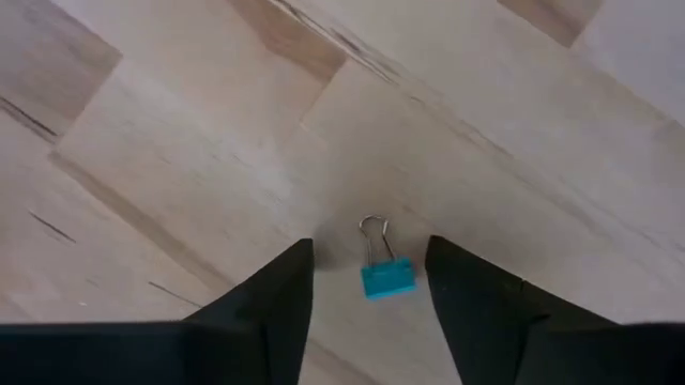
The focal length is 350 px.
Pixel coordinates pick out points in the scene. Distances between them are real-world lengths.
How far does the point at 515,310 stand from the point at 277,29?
0.335ft

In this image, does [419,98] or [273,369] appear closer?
[273,369]

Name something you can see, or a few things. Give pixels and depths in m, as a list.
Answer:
- tiny teal binder clip [386,277]: 0.103 m

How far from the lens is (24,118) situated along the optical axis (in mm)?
111

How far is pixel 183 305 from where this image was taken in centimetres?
10.9

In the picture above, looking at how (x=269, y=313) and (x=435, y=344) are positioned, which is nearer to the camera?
(x=269, y=313)

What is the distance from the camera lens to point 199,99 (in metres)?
0.110

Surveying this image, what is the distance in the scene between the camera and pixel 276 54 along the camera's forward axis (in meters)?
0.110

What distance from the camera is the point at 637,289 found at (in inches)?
4.16

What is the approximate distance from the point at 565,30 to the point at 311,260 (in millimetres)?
105

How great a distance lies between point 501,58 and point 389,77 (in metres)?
0.036

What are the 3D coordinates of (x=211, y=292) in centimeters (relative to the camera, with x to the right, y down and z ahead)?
(-4.2, 3.1, 10.9)

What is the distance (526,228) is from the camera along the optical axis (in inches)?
4.21

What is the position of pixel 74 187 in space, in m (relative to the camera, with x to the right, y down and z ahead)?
(-0.087, -0.002, 0.110)

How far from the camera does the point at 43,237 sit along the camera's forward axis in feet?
0.362

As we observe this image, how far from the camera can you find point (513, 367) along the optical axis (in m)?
0.064

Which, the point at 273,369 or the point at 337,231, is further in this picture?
the point at 337,231

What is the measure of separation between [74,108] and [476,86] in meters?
0.129
